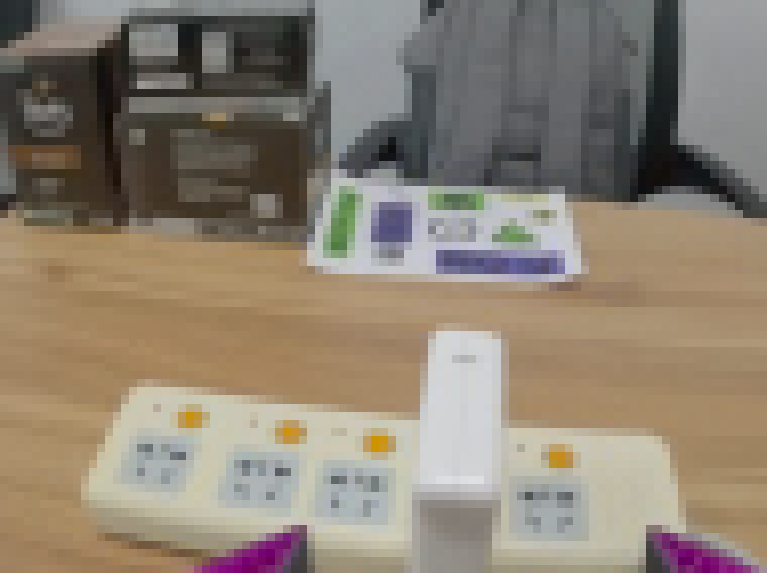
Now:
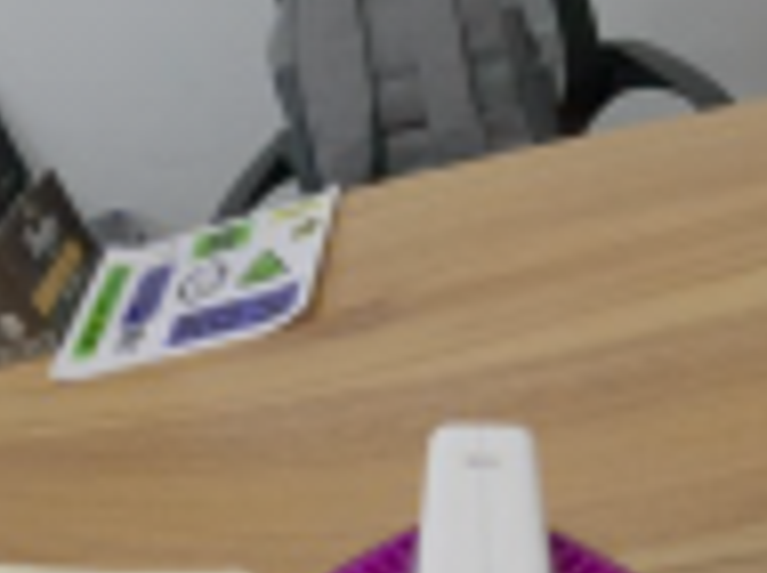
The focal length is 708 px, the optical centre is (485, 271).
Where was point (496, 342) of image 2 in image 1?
[727, 336]
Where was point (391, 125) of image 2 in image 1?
[507, 151]
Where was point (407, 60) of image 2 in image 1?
[538, 102]
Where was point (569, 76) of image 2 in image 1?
[641, 159]
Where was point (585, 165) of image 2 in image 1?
[751, 239]
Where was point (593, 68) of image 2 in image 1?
[659, 159]
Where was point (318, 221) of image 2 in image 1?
[556, 214]
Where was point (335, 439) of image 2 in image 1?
[631, 371]
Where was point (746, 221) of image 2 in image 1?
out of view
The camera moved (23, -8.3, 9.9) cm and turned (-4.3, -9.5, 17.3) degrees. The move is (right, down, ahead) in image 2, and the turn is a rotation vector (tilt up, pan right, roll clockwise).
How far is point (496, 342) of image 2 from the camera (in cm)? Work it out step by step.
Same point in image 1: (727, 336)
Lens distortion: too large to triangulate
Depth: about 32.3 cm
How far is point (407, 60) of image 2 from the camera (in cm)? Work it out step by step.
Same point in image 1: (538, 102)
Lens distortion: too large to triangulate
Depth: about 79.1 cm
